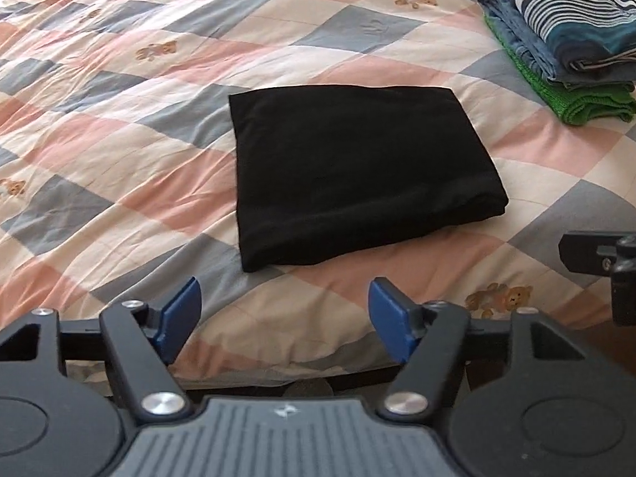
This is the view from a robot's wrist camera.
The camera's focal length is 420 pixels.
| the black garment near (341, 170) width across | 28.7 centimetres. |
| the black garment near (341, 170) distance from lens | 45.3 centimetres. |
